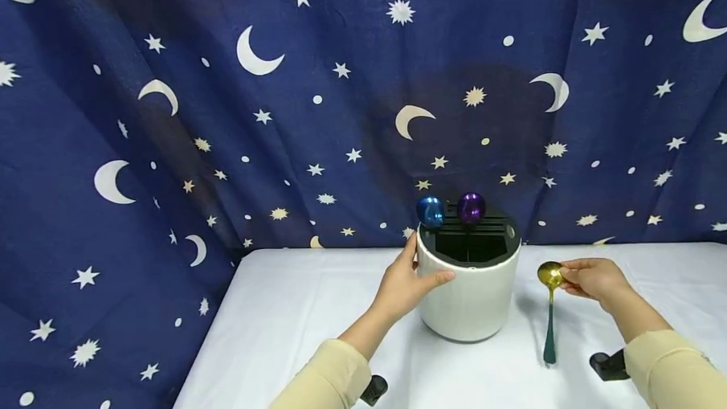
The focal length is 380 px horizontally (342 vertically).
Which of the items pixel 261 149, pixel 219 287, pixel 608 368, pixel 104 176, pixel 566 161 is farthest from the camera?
pixel 219 287

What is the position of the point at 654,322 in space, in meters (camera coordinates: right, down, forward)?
(0.324, 0.146, 0.418)

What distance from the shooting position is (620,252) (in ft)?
2.37

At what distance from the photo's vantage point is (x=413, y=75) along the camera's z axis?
1.645 feet

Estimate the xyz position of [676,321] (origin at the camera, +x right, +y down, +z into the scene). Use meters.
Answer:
(0.499, 0.206, 0.596)

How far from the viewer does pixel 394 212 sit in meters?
0.72

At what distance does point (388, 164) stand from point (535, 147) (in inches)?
9.26

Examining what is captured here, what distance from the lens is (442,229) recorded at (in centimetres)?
54.7

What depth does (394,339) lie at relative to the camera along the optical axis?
2.116ft

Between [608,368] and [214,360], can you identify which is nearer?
[608,368]

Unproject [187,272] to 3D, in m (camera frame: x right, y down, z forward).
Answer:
(-0.297, 0.127, 0.661)

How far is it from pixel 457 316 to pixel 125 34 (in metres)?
0.67

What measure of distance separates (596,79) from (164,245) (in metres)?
0.67

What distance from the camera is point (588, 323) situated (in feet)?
2.10

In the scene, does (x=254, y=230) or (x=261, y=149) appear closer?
(x=261, y=149)

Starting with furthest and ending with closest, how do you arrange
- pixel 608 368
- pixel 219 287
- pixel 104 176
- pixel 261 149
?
pixel 219 287 > pixel 261 149 > pixel 104 176 > pixel 608 368

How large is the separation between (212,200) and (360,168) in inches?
12.86

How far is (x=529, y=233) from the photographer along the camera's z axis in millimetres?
740

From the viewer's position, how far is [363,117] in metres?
0.58

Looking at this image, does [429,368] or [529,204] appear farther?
[529,204]

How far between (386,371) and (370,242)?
277 mm

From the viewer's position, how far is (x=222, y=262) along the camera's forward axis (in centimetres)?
79.1

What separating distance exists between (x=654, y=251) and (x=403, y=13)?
684 mm
